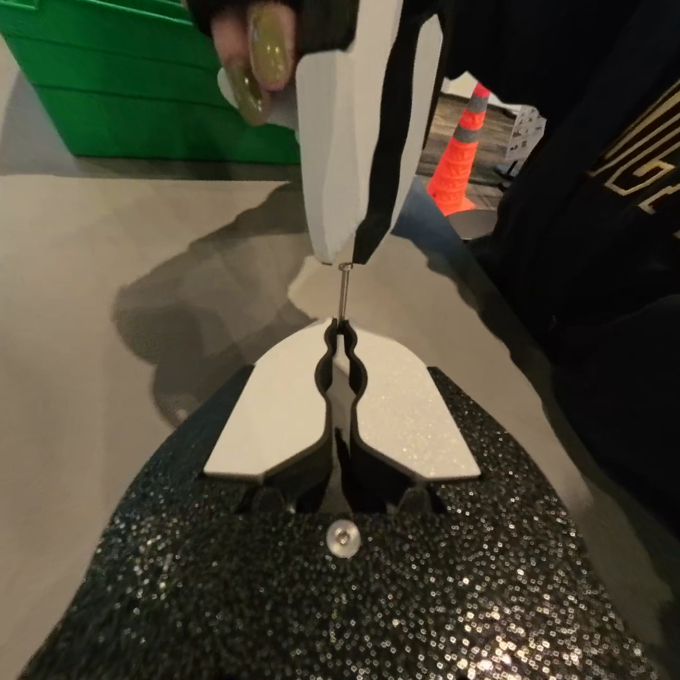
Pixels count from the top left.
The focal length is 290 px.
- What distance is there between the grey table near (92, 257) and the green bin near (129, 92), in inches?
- 5.8 inches
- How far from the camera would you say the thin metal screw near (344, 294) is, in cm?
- 13.5 centimetres
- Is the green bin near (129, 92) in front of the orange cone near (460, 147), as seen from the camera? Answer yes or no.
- yes
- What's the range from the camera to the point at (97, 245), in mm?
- 202 millimetres
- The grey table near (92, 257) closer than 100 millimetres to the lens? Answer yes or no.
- no
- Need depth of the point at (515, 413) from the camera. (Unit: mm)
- 204 millimetres
